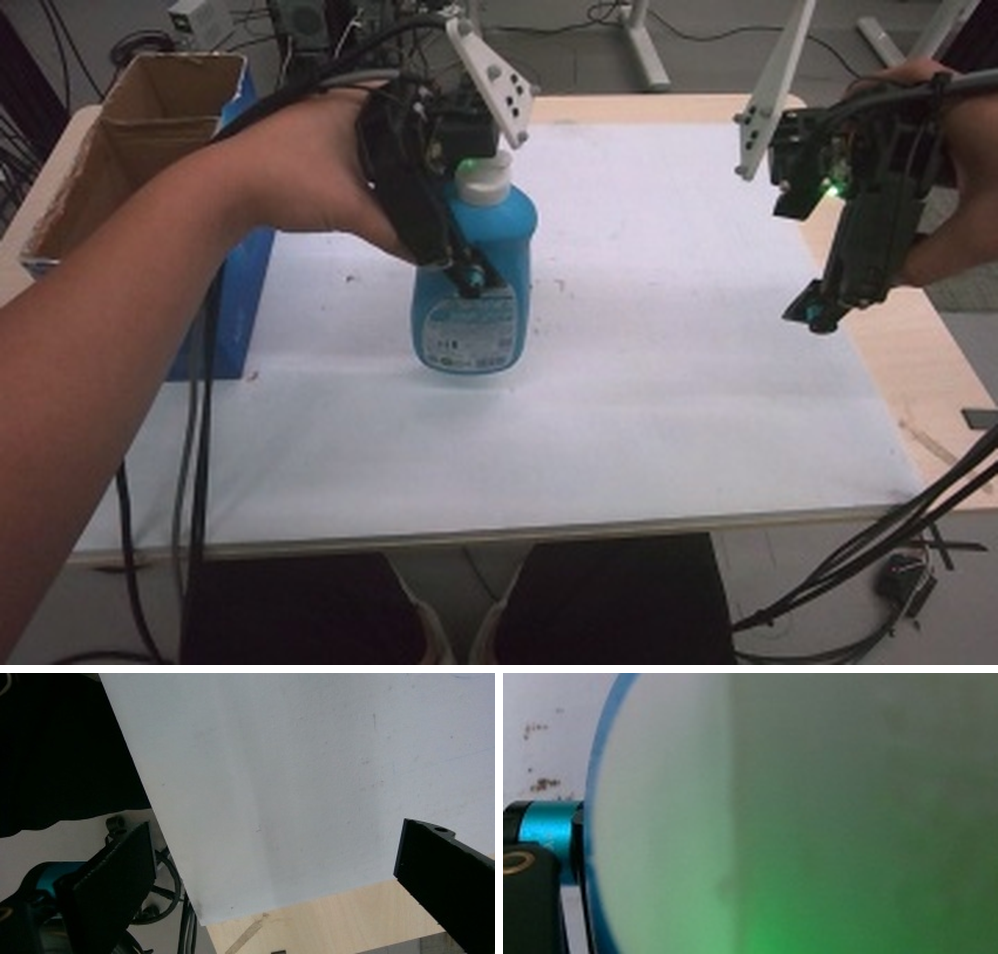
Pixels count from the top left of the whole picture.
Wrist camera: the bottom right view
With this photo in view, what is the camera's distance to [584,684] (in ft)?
0.853

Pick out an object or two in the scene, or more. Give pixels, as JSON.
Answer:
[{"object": "cap", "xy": [926, 769]}]

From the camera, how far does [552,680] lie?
0.850 feet

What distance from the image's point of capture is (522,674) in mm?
258

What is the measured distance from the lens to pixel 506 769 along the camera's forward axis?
25.3cm

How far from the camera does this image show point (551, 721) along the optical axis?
25.7 centimetres
